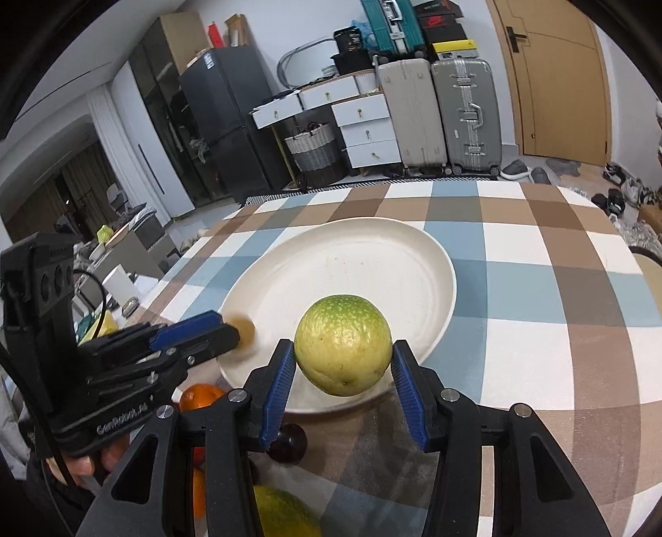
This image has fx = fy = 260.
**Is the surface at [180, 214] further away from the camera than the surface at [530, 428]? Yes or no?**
Yes

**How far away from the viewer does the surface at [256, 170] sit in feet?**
6.0 feet

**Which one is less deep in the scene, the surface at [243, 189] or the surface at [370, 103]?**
The surface at [370, 103]

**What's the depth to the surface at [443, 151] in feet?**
4.2 feet

